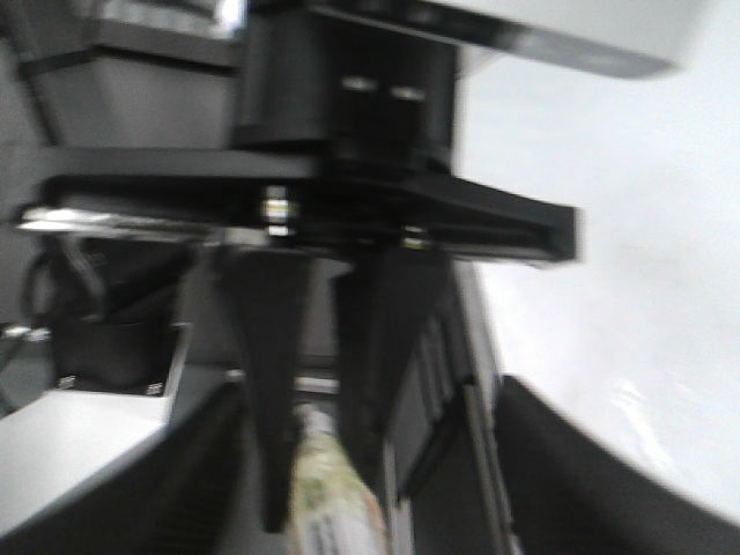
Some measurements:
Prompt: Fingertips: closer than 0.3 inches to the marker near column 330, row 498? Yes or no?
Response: No.

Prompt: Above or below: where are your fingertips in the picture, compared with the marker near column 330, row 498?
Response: Above.

